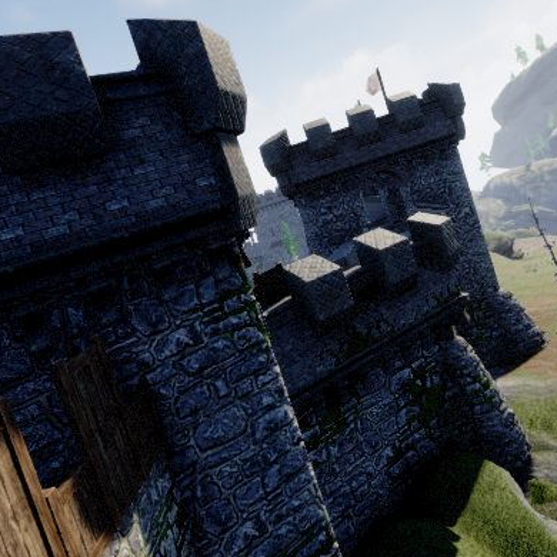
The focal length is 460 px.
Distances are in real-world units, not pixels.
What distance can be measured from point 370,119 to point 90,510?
22648 millimetres

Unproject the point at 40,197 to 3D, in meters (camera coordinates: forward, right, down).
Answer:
(6.89, -3.47, -1.23)

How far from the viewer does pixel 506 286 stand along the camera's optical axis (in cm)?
4525

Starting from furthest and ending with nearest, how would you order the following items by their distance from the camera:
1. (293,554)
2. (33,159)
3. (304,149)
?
1. (304,149)
2. (293,554)
3. (33,159)

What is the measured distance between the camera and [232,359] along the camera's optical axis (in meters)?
8.69

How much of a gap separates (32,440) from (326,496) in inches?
422

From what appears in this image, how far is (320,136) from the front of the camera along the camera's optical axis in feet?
79.8

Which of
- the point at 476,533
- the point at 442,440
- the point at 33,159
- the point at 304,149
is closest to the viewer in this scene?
the point at 33,159

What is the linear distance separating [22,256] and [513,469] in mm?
17909

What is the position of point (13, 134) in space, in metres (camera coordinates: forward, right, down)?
(6.33, -3.61, -2.00)

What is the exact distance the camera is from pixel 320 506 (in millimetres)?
9510

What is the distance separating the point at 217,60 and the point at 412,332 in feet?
40.2

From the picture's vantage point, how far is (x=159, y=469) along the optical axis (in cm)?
782

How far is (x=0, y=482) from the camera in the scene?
4.68 metres

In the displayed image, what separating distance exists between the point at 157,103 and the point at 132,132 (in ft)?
2.23

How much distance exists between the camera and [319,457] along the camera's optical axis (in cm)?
1549

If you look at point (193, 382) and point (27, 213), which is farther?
point (193, 382)

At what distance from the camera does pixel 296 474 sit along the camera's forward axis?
926cm

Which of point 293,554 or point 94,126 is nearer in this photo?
point 94,126

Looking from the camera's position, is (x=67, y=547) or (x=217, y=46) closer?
(x=67, y=547)

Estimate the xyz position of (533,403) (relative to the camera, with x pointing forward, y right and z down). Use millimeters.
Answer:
(20353, 11360, 5439)

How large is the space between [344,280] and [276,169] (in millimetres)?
12663

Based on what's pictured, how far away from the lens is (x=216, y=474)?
28.2ft
